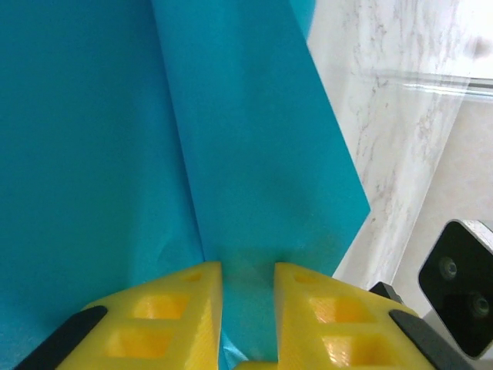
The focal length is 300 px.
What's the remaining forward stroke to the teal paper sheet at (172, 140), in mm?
approx. 7 millimetres
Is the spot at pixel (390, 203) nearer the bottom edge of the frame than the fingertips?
no
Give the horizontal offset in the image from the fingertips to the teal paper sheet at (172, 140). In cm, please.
2.1 centimetres to the left
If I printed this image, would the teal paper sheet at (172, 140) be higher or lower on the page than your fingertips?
higher
